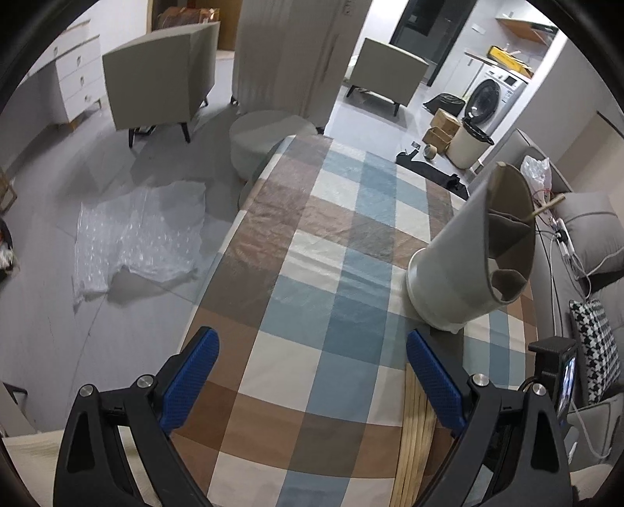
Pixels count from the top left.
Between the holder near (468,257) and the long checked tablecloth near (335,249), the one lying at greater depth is the long checked tablecloth.
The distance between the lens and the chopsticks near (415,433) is 19.6 cm.
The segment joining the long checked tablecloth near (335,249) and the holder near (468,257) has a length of 15.0 cm.
